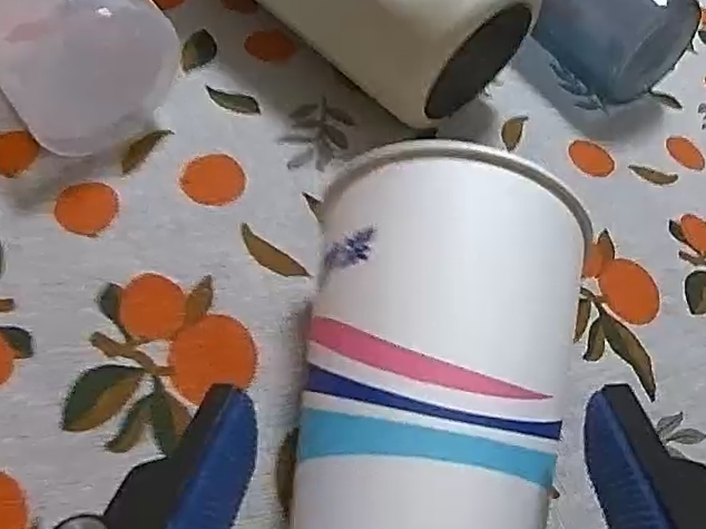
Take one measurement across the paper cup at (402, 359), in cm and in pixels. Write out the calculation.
True size ≈ 5.2 cm
Endpoints: (306, 345), (564, 383)
Size in pixels = √((564 - 306)² + (383 - 345)²) = 261 px
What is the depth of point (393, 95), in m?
0.222
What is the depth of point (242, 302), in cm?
18.4
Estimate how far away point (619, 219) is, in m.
0.251
